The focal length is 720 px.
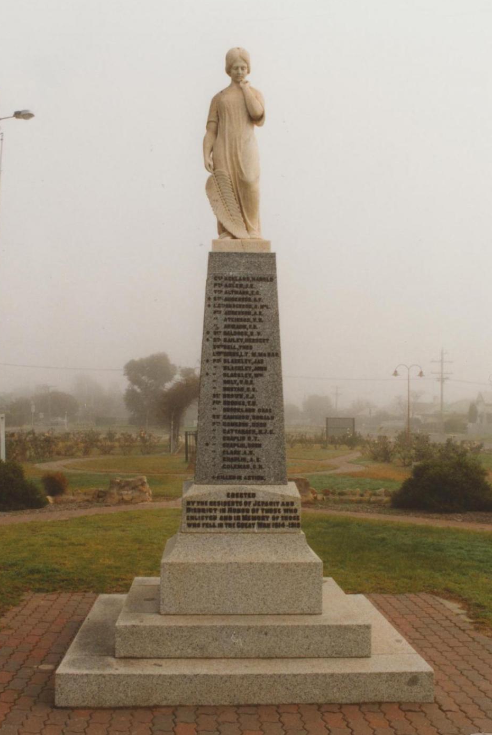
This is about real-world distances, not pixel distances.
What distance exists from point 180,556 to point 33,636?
1.89 m

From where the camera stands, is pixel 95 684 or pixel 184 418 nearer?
pixel 95 684

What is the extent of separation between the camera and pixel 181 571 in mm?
5505

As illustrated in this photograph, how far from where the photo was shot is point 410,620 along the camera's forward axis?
23.2 feet

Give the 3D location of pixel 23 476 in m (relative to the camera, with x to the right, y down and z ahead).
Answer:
(-4.68, 2.30, 15.15)

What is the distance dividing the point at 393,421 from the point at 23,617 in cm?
1515

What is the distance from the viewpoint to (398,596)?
8.10 meters

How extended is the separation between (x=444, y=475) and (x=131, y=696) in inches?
434

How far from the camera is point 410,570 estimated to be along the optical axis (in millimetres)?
9388

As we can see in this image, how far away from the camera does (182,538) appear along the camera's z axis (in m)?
5.68

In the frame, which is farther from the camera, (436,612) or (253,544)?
(436,612)

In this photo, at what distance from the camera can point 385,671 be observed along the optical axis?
5.04 meters

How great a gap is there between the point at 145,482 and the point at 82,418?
476cm

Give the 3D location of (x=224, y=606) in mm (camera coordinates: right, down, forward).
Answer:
(-164, 1827, 5500)

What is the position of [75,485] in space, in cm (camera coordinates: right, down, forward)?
(-413, 286, 1744)

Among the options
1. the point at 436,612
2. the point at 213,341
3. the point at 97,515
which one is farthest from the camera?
the point at 97,515

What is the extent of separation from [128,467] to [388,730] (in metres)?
15.0

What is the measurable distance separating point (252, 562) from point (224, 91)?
13.6 ft

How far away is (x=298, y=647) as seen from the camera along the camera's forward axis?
207 inches

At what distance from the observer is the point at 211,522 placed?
577cm

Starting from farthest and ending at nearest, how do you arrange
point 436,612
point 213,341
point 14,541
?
point 14,541 > point 436,612 > point 213,341

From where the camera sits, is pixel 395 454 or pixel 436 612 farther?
pixel 395 454

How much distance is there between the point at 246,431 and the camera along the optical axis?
19.8 feet
